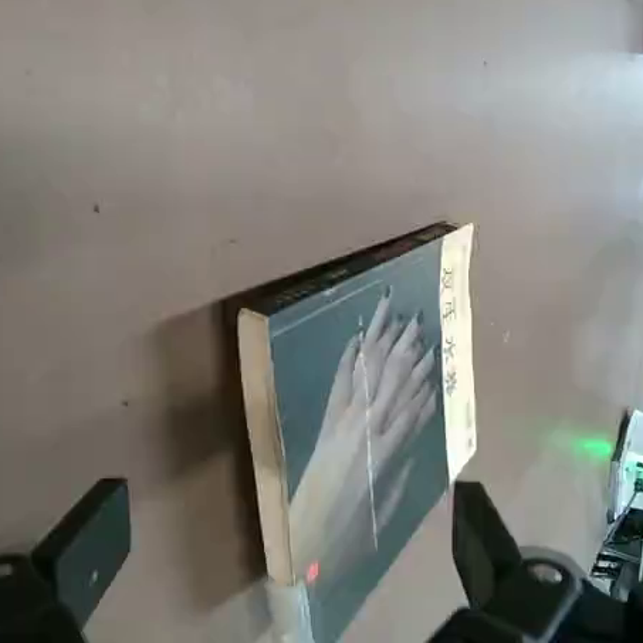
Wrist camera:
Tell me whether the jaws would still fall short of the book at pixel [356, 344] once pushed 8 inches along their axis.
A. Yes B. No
B
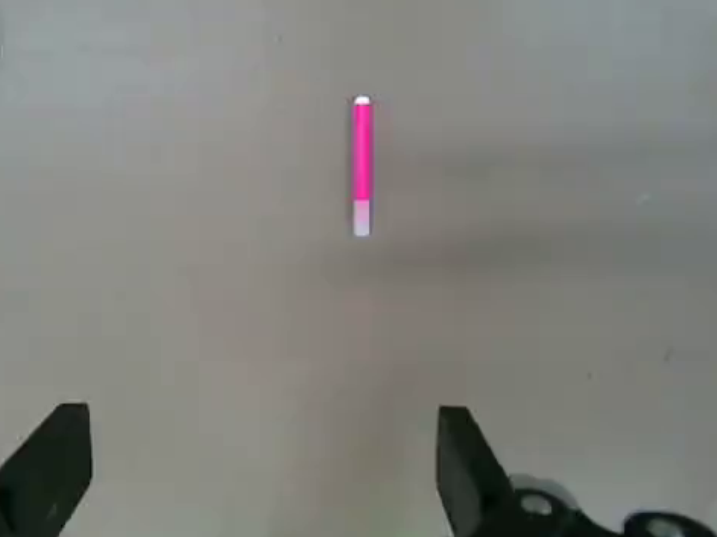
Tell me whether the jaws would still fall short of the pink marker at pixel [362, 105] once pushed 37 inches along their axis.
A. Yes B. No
B
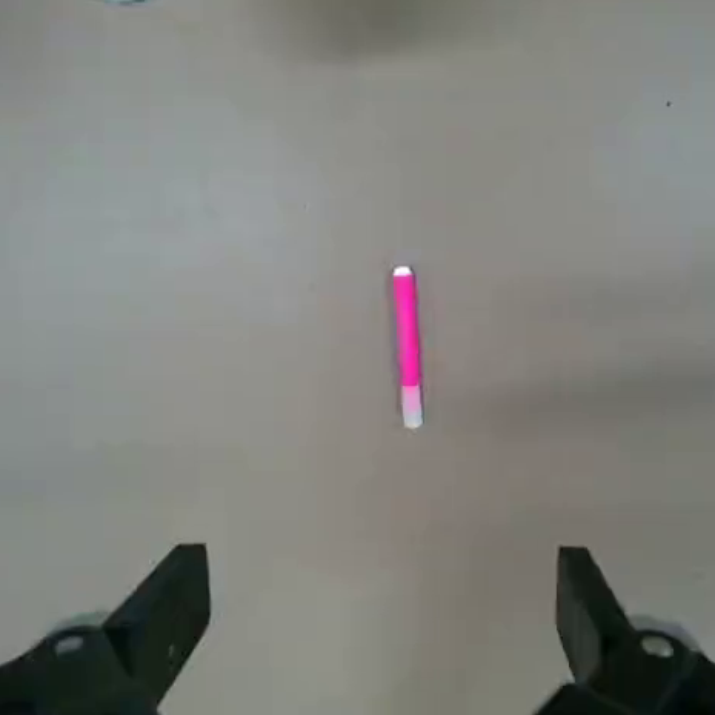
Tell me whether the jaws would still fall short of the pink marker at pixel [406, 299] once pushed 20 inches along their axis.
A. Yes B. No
B
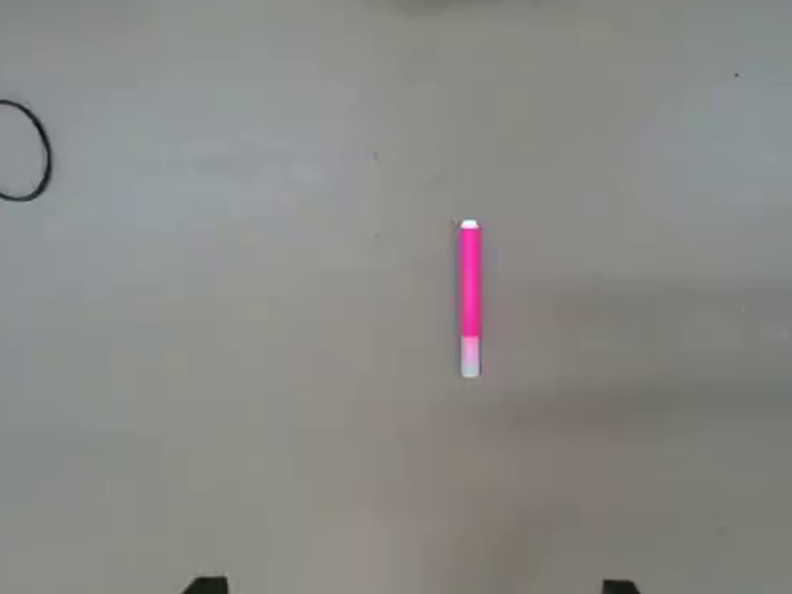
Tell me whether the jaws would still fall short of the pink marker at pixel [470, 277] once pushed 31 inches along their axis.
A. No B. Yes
A
